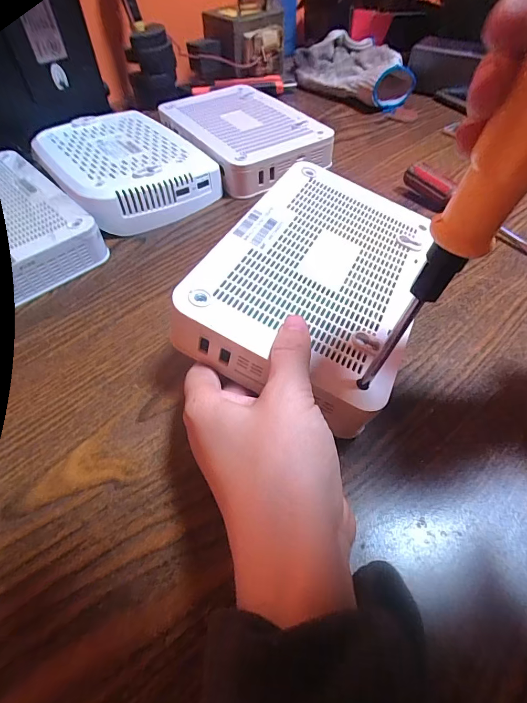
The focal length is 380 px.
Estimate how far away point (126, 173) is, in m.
0.35
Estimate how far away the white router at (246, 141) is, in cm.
41.9
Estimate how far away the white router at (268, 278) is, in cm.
24.3
